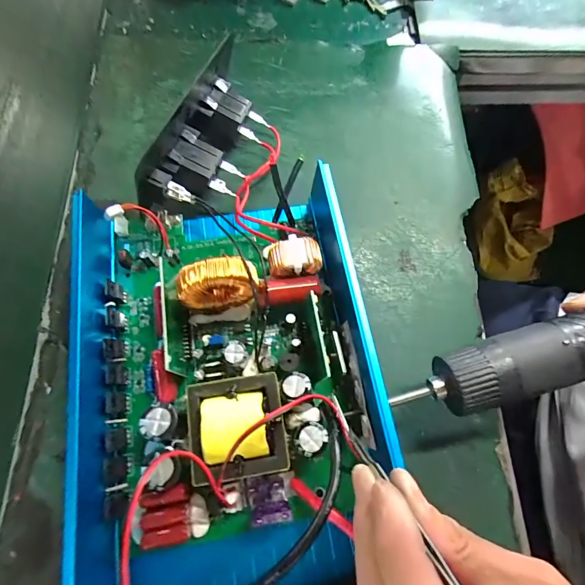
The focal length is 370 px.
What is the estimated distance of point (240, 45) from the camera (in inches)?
12.55

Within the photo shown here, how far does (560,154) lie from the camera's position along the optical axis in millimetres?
891

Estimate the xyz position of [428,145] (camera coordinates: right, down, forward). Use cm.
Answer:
(10.8, -11.7, 29.6)

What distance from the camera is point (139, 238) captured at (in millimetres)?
234

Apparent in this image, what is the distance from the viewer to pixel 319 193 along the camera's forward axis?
0.780 ft

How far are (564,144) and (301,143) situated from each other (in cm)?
88.7

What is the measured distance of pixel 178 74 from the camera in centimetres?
30.2

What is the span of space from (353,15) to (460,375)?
334mm

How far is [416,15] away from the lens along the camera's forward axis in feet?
1.120

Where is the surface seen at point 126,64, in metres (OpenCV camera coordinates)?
(-0.136, -0.186, 0.304)

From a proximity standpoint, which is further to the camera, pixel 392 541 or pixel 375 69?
pixel 375 69

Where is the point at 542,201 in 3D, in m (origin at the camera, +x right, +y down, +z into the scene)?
(0.664, -0.241, 0.988)

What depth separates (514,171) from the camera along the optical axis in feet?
2.912

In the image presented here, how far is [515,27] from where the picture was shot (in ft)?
1.122

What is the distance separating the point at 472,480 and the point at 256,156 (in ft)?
0.838

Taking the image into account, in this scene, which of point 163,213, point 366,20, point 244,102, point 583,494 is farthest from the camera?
point 366,20

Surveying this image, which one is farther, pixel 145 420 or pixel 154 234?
pixel 154 234

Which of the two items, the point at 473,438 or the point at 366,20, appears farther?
the point at 366,20

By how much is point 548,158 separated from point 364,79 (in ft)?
2.709

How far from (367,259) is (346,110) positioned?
13.0 centimetres

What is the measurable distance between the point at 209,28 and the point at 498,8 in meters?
0.263

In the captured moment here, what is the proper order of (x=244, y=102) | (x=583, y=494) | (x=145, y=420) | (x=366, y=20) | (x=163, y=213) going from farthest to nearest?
(x=366, y=20)
(x=583, y=494)
(x=244, y=102)
(x=163, y=213)
(x=145, y=420)

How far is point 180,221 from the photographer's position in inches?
9.37
